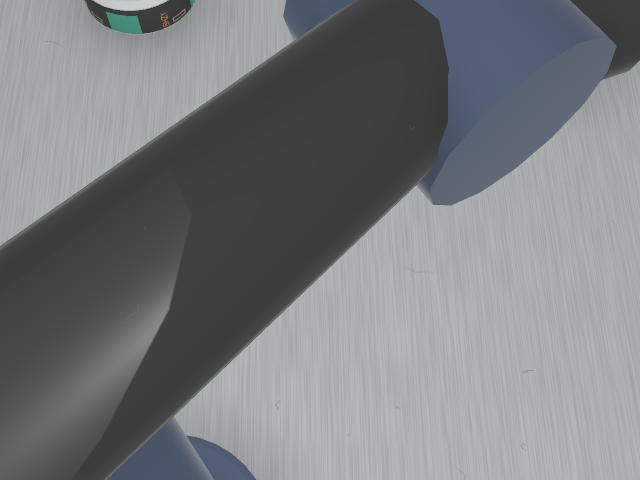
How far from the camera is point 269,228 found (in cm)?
21.6

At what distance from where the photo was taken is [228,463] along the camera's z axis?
0.419 m

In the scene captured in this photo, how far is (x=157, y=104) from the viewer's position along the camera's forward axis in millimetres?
549

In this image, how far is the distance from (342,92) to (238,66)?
0.340 m

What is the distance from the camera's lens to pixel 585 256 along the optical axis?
1.661 ft

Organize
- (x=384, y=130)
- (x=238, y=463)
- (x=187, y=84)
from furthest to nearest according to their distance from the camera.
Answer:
(x=187, y=84) → (x=238, y=463) → (x=384, y=130)

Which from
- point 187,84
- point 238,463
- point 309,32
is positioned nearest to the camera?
point 309,32

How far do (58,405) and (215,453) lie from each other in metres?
0.253

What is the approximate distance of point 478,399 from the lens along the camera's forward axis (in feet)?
1.538

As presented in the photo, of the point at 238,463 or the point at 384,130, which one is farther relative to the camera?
the point at 238,463

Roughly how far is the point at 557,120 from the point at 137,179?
0.591 feet

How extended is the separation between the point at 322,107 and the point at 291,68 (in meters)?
0.020

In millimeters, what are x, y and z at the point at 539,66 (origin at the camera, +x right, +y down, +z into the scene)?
(71, -56, 252)

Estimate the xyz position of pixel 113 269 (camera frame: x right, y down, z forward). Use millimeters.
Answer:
(-51, 7, 194)

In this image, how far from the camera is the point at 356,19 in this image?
0.861 feet

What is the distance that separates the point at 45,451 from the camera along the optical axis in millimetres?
179

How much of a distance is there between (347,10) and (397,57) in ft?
0.102

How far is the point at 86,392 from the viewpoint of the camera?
184 mm

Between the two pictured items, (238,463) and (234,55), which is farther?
(234,55)

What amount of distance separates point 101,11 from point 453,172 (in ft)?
1.195

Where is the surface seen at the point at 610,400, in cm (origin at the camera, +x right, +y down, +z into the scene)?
(17.5, 9.6, 46.9)

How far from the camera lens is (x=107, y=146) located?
0.535 metres
